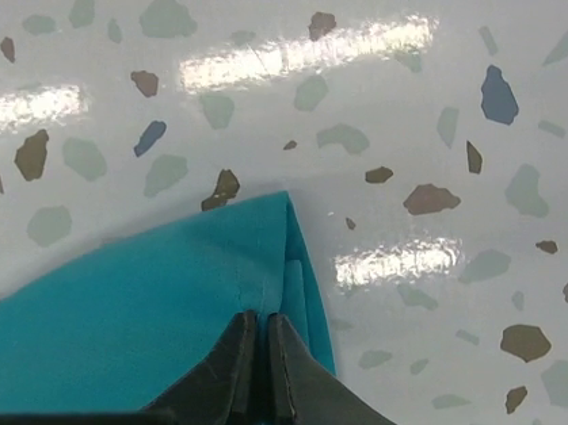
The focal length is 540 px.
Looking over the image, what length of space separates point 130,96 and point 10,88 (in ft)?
0.149

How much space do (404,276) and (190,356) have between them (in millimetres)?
90

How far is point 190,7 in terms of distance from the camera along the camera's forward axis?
196 mm

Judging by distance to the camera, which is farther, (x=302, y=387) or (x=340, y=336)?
(x=340, y=336)

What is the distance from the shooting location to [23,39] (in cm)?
19.7

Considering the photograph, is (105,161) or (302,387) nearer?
(302,387)

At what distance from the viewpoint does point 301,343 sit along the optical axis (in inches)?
4.58

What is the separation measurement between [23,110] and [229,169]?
8.0 cm

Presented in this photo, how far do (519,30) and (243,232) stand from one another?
0.123 meters

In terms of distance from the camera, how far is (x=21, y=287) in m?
0.212

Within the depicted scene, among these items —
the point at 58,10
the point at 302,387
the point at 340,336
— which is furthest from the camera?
the point at 340,336

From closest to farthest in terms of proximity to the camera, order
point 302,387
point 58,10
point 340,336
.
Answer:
point 302,387, point 58,10, point 340,336

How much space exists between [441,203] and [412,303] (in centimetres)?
4.2

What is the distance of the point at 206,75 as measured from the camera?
20.0 centimetres

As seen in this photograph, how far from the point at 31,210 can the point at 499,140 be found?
0.182 metres

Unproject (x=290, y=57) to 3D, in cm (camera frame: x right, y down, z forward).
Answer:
(0.2, -5.6, 19.9)

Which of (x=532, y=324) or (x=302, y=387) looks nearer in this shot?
(x=302, y=387)

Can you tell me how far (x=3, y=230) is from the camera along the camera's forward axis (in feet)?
0.683

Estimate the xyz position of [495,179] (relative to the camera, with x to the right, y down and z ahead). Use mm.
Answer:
(80, -12, 207)

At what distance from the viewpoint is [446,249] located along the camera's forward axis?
0.212 metres

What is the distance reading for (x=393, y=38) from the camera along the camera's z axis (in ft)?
0.651

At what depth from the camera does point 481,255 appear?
0.212 metres

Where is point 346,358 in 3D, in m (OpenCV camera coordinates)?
(0.026, 0.061, 0.219)
